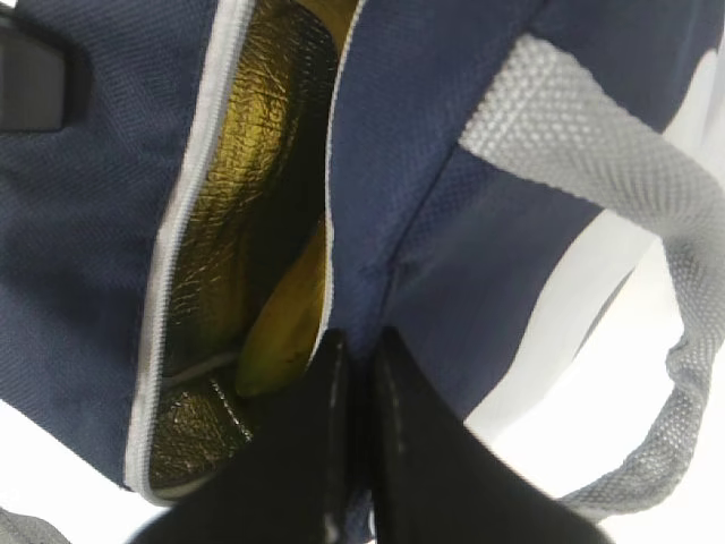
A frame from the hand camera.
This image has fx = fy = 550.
**Question:** How far is pixel (554, 493) from me, looking through this camera, in centimeters?
**Answer:** Around 29.7 cm

**Question:** How far is pixel (530, 513) from me, looking through this camera, in centimeters?
**Answer:** Around 6.0 cm

**Question:** distance camera pixel (603, 409)
Measure in centimeters.
**Answer:** Around 28.9 cm

**Question:** How far is pixel (569, 410) from me, looking through this camera, in centimeters?
**Answer:** Around 29.5 cm

**Question:** Looking at this photo, is pixel (680, 518) farther from the camera than pixel (419, 508)? Reply YES or NO.
**Answer:** YES

**Question:** What's the depth to pixel (692, 528), in centimeters?
**Answer:** Around 27.2 cm

**Question:** Taking depth into account, what's the distance between pixel (419, 508) and pixel (603, 409), in centimeters?
**Answer:** Around 26.2 cm

